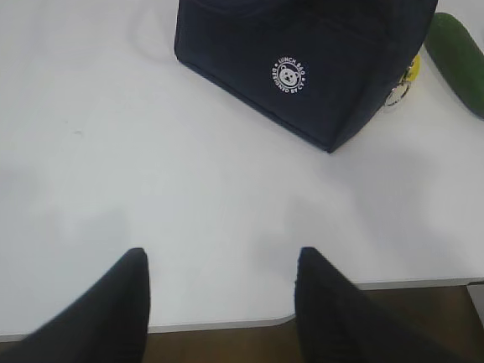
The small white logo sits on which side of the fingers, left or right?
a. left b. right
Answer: b
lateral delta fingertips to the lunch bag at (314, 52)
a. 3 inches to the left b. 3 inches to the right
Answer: b
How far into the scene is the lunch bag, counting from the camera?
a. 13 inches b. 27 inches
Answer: a
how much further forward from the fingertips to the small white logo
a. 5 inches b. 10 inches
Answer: b
